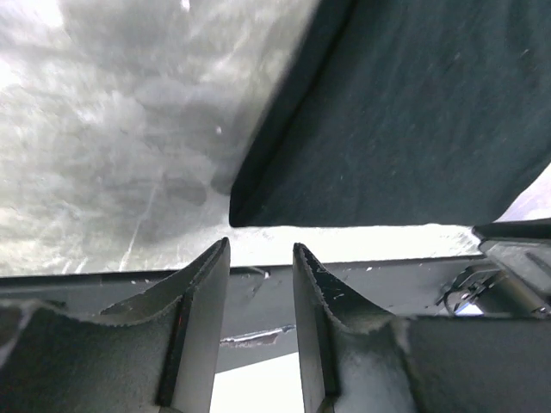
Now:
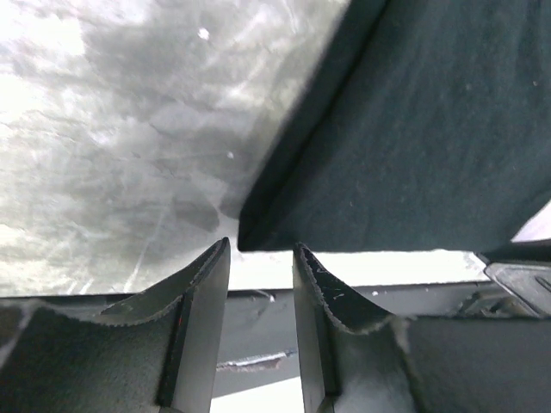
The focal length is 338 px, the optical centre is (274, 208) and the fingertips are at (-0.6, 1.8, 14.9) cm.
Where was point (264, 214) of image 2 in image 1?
[254, 190]
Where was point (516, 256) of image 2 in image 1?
[509, 233]
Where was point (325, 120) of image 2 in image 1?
[311, 92]
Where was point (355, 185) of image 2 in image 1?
[344, 158]
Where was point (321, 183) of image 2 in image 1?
[310, 157]
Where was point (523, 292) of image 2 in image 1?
[515, 268]
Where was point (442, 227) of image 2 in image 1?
[434, 200]
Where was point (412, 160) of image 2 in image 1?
[402, 132]
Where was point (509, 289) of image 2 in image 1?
[502, 264]
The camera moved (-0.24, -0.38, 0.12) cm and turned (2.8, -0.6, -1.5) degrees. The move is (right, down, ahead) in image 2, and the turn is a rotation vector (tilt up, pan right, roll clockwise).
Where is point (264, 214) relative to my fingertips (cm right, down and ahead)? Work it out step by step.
Same point in image 1: (254, 190)
Lens distortion: small
Corrected for the turn = (254, 190) rotated by (-2.8, 0.6, 1.5) degrees = (258, 206)
Parallax in y = 206 − 214 = -8 px, too small to triangulate
Depth ≈ 15.6 cm
Right of the camera = (x − centre x) × depth ÷ focal length = (264 − 274) × 15.6 ÷ 338 = -0.5 cm
Down from the camera = (y − centre y) × depth ÷ focal length = (214 − 208) × 15.6 ÷ 338 = 0.3 cm
From the fingertips = (right, down, depth) − fingertips = (-0.5, 0.3, 15.6) − (-0.6, 1.8, 14.9) = (0.1, -1.5, 0.7) cm
If I closed now, would that point be between the fingertips? no
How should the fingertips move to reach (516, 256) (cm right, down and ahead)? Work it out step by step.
Same point in image 1: (509, 233)
Lens distortion: small
Corrected for the turn = (509, 233) rotated by (-2.8, 0.6, 1.5) degrees = (515, 256)
Parallax in x = 515 − 516 = -1 px, too small to triangulate
Depth ≈ 28.8 cm
Right of the camera ≈ 21.0 cm
Down from the camera ≈ 4.2 cm
From the fingertips = (right, down, depth) − fingertips = (21.0, 4.2, 28.8) − (-0.6, 1.8, 14.9) = (21.6, 2.4, 13.9) cm
If I closed now, would that point be between the fingertips? no
